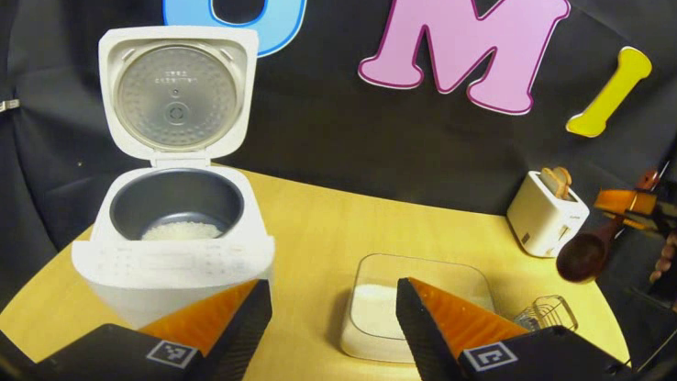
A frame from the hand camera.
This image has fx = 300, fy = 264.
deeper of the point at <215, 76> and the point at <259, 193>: the point at <259, 193>
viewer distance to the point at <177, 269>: 24.5 centimeters
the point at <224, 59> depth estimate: 36.3 centimeters
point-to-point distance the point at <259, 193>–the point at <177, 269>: 43.7 centimeters
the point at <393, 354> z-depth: 33.1 centimeters
